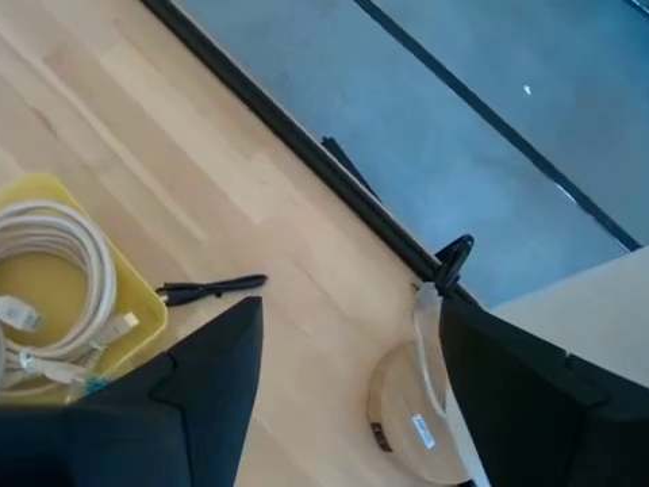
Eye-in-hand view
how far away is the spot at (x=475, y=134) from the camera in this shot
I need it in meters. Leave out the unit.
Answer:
1.772
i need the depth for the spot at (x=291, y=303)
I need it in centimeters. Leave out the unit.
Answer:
47.4
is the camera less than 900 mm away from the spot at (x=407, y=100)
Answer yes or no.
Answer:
no
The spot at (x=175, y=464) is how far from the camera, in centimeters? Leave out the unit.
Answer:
5.5
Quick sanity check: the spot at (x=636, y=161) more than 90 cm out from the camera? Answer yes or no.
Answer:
yes
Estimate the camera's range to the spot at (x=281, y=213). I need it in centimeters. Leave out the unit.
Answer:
50.6
